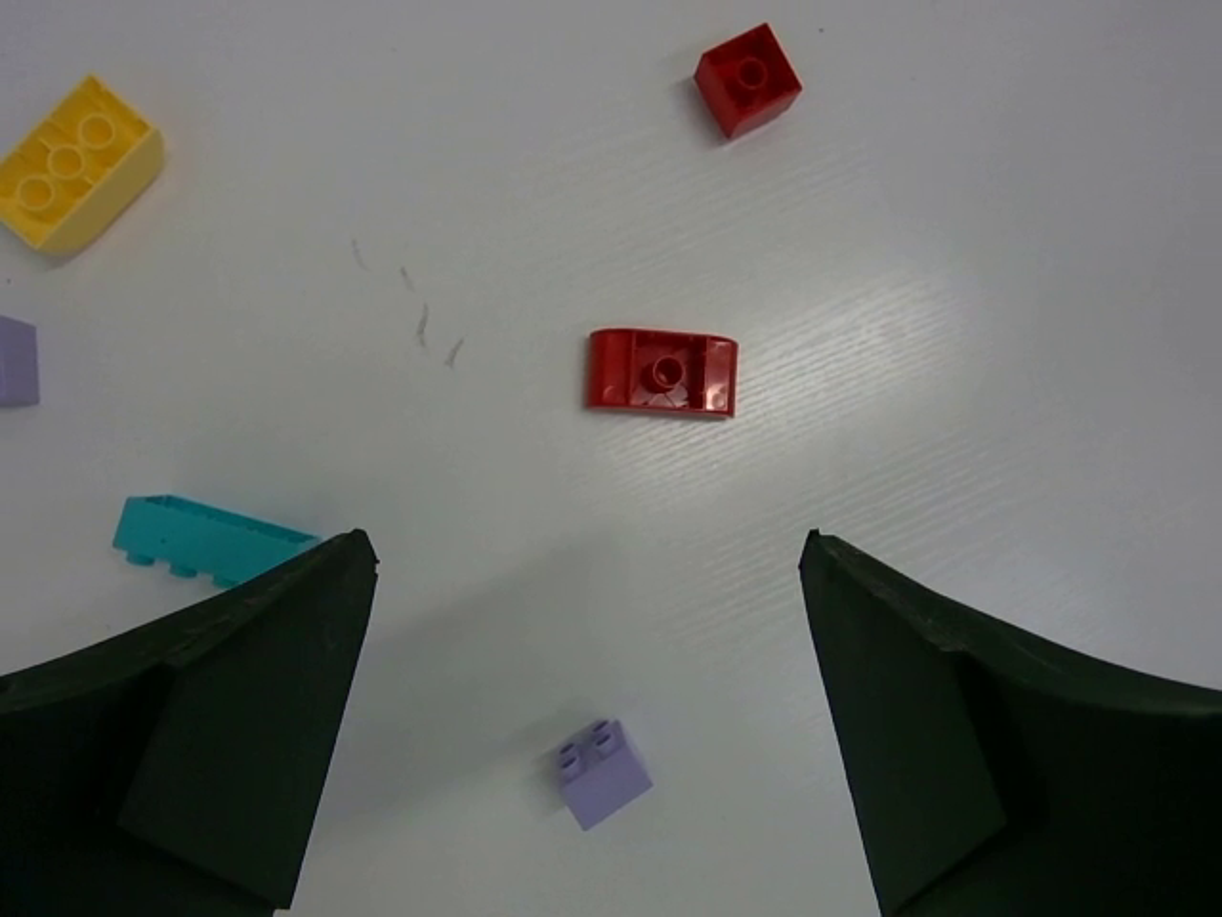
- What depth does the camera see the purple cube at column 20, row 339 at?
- Approximately 28.6cm
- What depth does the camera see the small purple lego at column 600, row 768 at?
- Approximately 28.5cm
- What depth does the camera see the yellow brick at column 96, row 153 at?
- Approximately 28.2cm
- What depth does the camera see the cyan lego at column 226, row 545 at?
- Approximately 27.3cm
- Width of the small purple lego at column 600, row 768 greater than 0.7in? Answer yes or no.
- Yes
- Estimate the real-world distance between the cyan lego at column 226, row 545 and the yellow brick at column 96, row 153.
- Approximately 15.8cm
